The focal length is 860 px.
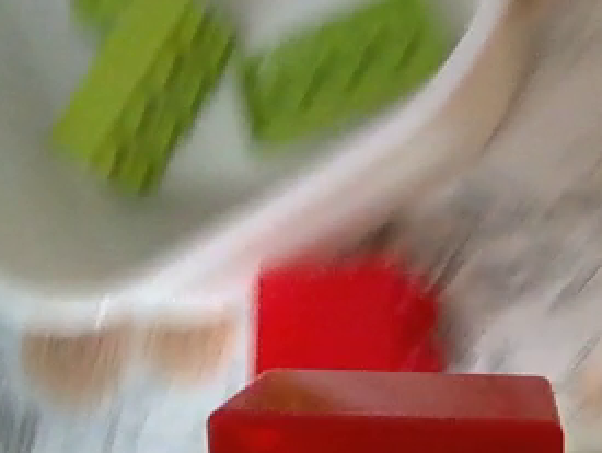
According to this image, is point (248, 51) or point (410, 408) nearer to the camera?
point (410, 408)

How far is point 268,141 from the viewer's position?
25.8cm

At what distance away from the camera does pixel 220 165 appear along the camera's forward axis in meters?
0.272

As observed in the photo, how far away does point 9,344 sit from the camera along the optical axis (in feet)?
0.953

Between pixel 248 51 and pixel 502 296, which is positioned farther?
pixel 248 51

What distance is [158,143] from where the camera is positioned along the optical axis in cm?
27.1

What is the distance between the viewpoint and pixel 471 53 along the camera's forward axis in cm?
17.7

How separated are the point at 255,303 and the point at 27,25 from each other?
15.9 cm

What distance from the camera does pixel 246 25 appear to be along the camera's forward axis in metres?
0.283

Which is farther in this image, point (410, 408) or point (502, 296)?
point (502, 296)

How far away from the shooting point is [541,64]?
24.0cm

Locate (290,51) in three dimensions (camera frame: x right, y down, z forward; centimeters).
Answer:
(-0.3, -5.3, 25.9)

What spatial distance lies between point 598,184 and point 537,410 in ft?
0.558

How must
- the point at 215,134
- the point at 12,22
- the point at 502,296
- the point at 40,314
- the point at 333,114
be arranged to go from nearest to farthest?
1. the point at 40,314
2. the point at 502,296
3. the point at 333,114
4. the point at 215,134
5. the point at 12,22

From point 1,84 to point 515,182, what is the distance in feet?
0.550

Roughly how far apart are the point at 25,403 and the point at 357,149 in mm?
158

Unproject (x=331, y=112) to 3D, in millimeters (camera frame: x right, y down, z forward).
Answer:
(9, -33, 249)

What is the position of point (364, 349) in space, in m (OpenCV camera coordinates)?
(0.016, 0.030, 0.207)

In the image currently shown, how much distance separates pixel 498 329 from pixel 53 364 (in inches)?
5.66

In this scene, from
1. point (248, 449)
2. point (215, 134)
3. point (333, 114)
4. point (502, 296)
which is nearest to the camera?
point (248, 449)

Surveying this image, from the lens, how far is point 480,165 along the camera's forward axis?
0.239 metres

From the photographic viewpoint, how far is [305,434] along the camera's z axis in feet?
0.219
